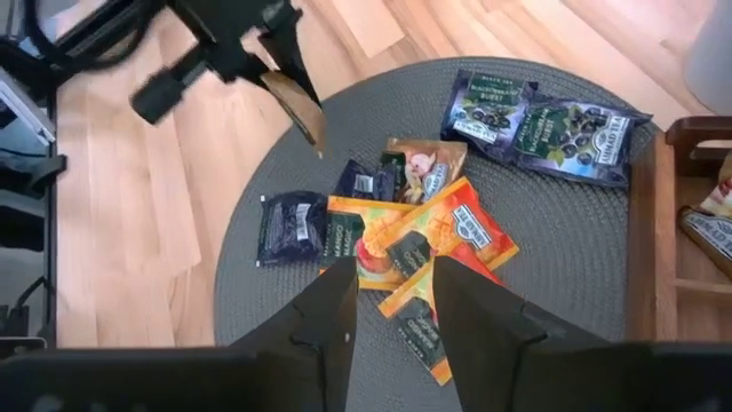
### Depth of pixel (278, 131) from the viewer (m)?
0.374

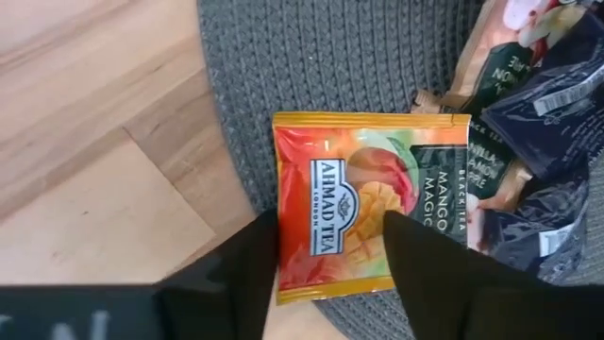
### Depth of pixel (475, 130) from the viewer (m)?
0.112

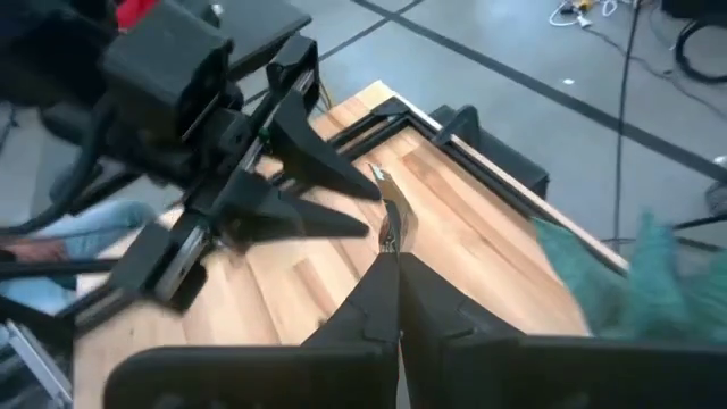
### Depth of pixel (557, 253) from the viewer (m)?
0.288

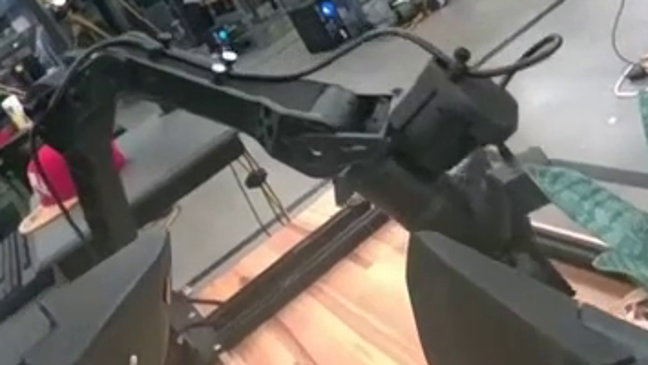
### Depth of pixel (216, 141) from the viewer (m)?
1.043

